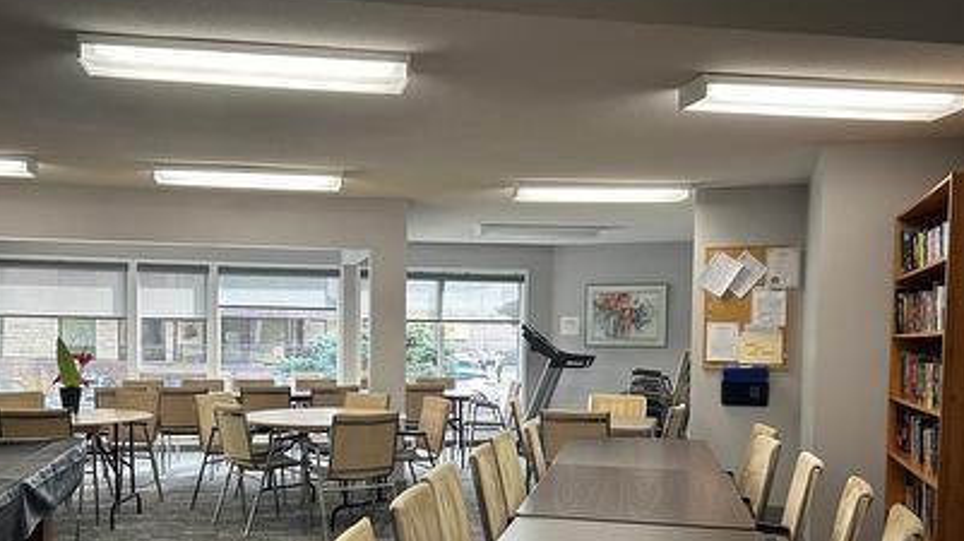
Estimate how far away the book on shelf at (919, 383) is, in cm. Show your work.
Edge pixels: (923, 352), (923, 406)
True size ~ 27.0 cm
Apparent size = 406 - 352 = 54 px
Focal length ~ 830 px
Depth = focal length * true size / apparent size = 830 * 27.0 / 54 = 415.0 cm
